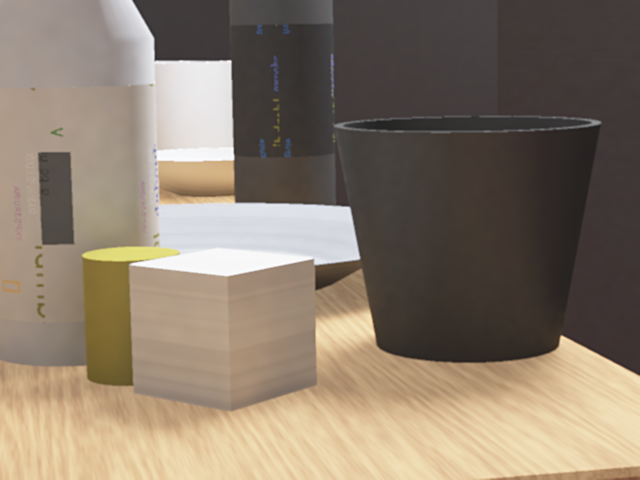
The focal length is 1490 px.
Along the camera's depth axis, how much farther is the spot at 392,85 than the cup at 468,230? 330.0 centimeters
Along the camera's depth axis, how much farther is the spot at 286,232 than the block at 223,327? 31.7 centimeters
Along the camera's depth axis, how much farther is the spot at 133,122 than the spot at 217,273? 6.7 centimeters
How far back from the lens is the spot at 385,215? 48.9 centimeters
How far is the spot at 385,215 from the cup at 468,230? 2.9 centimeters
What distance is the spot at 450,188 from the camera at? 47.5 centimeters
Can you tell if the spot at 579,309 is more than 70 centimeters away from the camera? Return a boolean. true
